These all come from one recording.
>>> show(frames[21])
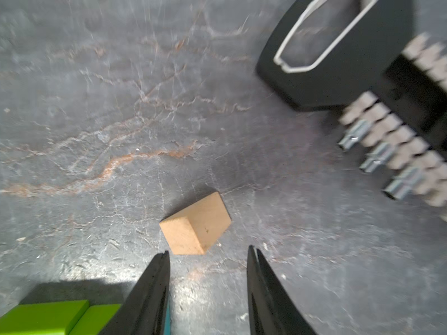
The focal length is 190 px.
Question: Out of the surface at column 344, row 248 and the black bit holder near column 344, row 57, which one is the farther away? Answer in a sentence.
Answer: Of the surface at column 344, row 248 and the black bit holder near column 344, row 57, the one with the larger depth is the surface at column 344, row 248.

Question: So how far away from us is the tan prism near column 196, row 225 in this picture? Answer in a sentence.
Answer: Seen from the camera, the tan prism near column 196, row 225 lies at a depth of 13.5 centimeters.

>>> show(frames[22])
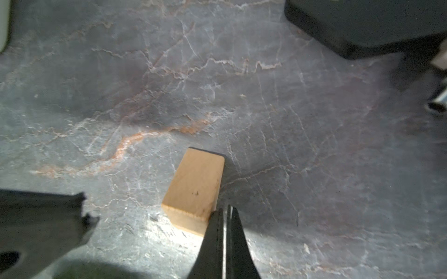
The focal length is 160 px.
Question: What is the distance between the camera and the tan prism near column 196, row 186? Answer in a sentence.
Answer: Measured from the camera, the tan prism near column 196, row 186 is 9.8 centimeters away.

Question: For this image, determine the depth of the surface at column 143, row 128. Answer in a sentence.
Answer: From the viewpoint of this photo, the surface at column 143, row 128 is 12.6 centimeters away.

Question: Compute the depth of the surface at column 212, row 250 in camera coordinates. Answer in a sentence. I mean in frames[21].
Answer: The camera sees the surface at column 212, row 250 at a depth of 16.6 centimeters.

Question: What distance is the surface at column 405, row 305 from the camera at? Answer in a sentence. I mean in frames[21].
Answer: The surface at column 405, row 305 has a depth from the camera of 19.2 centimeters.

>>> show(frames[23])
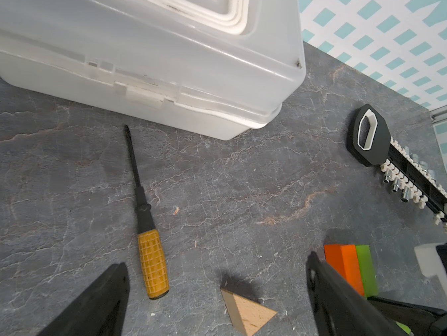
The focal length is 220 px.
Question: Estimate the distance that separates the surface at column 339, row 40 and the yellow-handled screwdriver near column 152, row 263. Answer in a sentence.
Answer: A straight line from the surface at column 339, row 40 to the yellow-handled screwdriver near column 152, row 263 would be 54.0 centimeters long.

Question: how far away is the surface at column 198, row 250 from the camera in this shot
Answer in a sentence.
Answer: The distance between the lens and the surface at column 198, row 250 is 24.9 centimeters.

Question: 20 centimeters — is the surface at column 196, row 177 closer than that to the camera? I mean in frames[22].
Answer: yes

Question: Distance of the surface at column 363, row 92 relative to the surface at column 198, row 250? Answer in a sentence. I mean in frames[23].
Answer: The segment joining the surface at column 198, row 250 and the surface at column 363, row 92 has a length of 49.5 centimeters.

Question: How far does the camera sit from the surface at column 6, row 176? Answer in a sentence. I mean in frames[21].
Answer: Relative to the camera, the surface at column 6, row 176 sits at a depth of 14.0 centimeters.

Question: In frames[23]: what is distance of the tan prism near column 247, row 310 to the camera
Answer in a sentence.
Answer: The distance from the camera to the tan prism near column 247, row 310 comes out to 23.1 centimeters.

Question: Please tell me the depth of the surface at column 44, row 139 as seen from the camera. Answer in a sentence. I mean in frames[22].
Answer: Looking through the camera, the surface at column 44, row 139 is about 14.3 centimeters away.

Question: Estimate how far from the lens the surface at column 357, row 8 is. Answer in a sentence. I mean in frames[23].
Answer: From the lens, the surface at column 357, row 8 is about 41.5 centimeters away.

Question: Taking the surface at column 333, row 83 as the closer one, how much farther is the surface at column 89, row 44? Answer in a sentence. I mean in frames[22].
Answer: Relative to the camera, the surface at column 89, row 44 is deeper than the surface at column 333, row 83 by 3.2 centimeters.

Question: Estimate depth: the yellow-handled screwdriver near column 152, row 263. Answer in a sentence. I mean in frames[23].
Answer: Along the camera's viewing axis, the yellow-handled screwdriver near column 152, row 263 is 20.6 centimeters out.

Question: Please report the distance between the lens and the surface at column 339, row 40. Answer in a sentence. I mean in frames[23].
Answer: Along the camera's viewing axis, the surface at column 339, row 40 is 48.0 centimeters out.

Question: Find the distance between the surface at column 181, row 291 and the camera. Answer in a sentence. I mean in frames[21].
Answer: The range from the camera to the surface at column 181, row 291 is 16.3 centimeters.

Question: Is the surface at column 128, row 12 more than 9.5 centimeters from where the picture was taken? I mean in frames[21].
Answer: yes

